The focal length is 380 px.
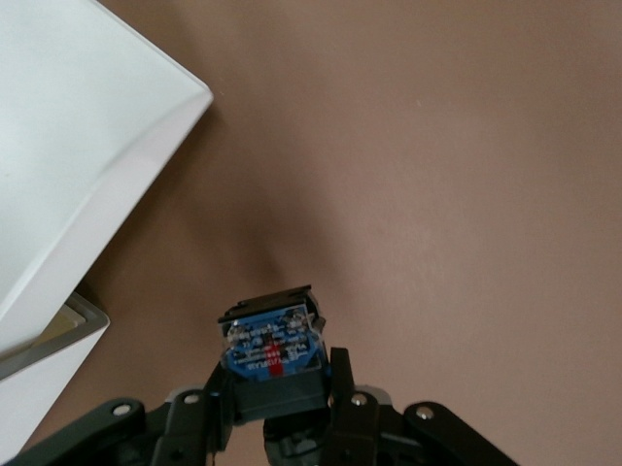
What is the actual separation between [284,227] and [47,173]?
0.175 m

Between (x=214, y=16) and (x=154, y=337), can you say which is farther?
(x=154, y=337)

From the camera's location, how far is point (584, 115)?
11.76 inches

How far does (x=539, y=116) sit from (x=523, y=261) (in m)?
0.119

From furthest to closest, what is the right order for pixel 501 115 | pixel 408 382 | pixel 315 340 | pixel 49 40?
1. pixel 408 382
2. pixel 501 115
3. pixel 49 40
4. pixel 315 340

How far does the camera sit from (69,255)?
25.7cm

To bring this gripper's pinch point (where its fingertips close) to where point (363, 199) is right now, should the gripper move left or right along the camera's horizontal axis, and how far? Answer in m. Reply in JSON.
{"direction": "right", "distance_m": 0.053}

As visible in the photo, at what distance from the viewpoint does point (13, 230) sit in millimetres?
259

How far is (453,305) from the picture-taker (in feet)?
1.044

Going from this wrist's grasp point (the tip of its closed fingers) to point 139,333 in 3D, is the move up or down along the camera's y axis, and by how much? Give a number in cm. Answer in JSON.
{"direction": "down", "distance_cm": 3.0}

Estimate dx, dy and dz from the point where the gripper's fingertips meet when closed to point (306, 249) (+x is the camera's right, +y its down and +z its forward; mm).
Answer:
(5, -46, 159)

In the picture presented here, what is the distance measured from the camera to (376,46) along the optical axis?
0.306 m

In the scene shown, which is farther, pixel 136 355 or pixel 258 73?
pixel 136 355

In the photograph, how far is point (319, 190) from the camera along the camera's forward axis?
0.318 meters

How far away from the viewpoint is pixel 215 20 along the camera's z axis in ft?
1.026

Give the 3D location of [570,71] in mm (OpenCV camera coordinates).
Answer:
(205, -130, 297)

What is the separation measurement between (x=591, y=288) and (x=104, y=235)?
38.7 centimetres

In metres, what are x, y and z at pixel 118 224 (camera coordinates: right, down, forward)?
(-0.143, -0.007, 0.274)

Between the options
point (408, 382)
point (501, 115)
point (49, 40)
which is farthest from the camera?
point (408, 382)

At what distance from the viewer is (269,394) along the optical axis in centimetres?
13.2

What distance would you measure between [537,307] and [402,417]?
0.258 m

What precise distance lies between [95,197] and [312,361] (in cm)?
19.0

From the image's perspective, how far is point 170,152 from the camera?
0.262 meters

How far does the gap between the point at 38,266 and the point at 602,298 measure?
0.428 m

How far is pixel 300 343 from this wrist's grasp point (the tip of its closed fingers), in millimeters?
38

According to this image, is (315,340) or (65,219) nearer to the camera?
(315,340)

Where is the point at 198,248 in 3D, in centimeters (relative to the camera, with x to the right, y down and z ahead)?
(-10.0, 1.2, 32.9)
